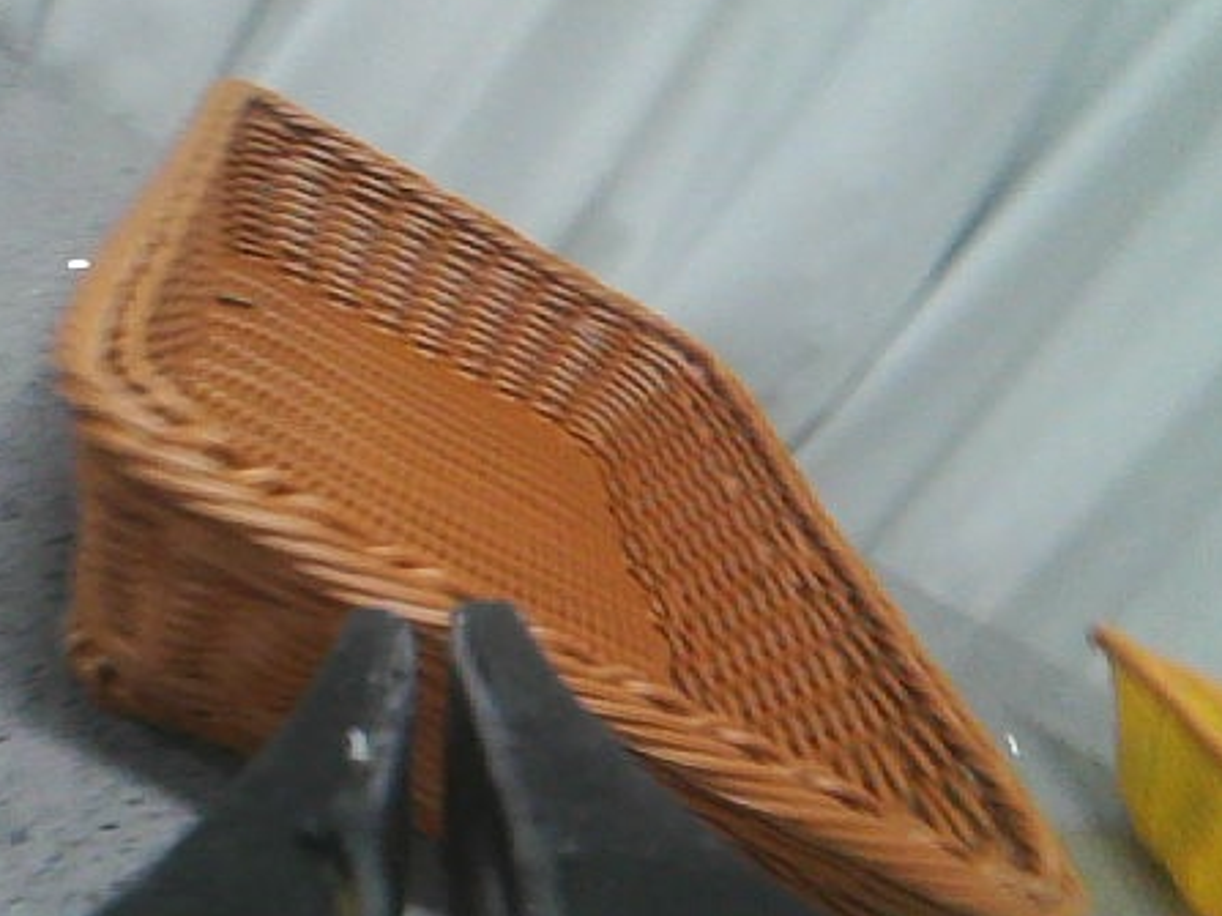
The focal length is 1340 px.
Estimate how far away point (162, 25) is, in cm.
61.6
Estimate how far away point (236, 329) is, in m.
0.451
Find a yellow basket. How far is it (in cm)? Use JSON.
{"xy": [1206, 758], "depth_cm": 50.5}
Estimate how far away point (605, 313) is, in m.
0.554
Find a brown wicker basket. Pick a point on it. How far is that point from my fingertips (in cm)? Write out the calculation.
Where the fingertips would meet: pixel (423, 766), depth ≈ 11.6 cm
Brown wicker basket: pixel (351, 397), depth ≈ 45.8 cm
Forward = object depth - fingertip depth = 45.8 - 11.6 = 34.2 cm
Right of the fingertips ≈ -2.6 cm
Down from the fingertips ≈ -2.8 cm
Distance = √(forward² + right² + down²) = √(34.2² + (-2.6)² + (-2.8)²) = 34.4 cm
